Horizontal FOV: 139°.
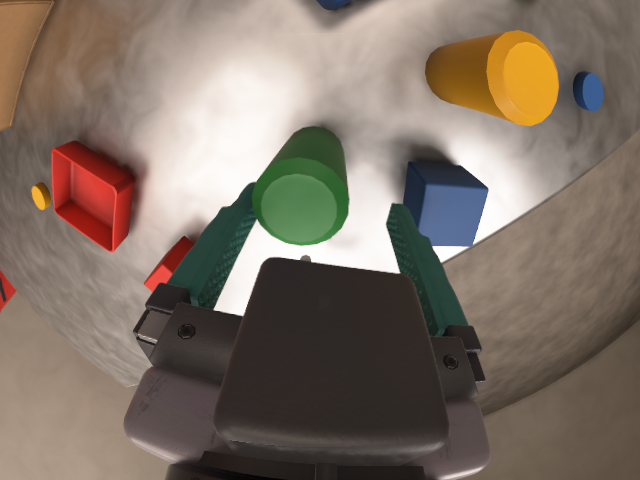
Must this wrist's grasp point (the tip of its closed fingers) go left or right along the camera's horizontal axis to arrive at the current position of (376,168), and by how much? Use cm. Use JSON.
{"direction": "right", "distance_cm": 4.1}

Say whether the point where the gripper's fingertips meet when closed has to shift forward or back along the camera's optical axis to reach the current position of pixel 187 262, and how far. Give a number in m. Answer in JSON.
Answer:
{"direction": "back", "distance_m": 0.077}

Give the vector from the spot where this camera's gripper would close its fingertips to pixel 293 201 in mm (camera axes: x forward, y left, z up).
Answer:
(-47, 17, -6)

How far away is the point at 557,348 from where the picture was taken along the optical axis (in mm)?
1854

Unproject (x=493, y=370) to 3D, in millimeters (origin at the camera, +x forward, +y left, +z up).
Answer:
(1985, -1708, -1285)

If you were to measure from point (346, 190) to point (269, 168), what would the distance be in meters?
0.037

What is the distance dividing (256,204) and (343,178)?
0.143 ft

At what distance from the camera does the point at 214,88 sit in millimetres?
171

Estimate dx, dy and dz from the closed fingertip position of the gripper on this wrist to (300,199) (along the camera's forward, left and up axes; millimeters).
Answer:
(-48, 13, -5)

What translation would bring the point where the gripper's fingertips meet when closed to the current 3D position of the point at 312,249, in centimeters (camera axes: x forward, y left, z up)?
(8.5, 1.2, -3.2)

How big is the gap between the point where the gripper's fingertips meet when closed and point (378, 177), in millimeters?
66

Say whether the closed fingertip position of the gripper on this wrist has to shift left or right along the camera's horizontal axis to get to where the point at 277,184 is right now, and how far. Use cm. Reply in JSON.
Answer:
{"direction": "left", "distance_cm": 2.4}

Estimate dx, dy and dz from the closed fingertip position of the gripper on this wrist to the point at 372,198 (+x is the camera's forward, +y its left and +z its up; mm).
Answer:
(52, -40, 12)

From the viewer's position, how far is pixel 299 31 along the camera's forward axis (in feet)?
0.481

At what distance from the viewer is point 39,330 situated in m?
1.415

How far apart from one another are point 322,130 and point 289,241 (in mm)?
91

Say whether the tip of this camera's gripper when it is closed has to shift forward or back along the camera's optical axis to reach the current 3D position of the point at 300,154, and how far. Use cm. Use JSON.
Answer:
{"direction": "back", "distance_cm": 5.0}

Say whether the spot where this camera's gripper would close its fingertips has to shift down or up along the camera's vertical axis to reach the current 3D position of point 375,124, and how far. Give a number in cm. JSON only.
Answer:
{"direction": "up", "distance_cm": 6.4}

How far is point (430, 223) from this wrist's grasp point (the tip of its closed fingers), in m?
0.073

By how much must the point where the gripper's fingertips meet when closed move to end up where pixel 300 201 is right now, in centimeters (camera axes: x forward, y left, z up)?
(-4.8, 1.3, -0.6)
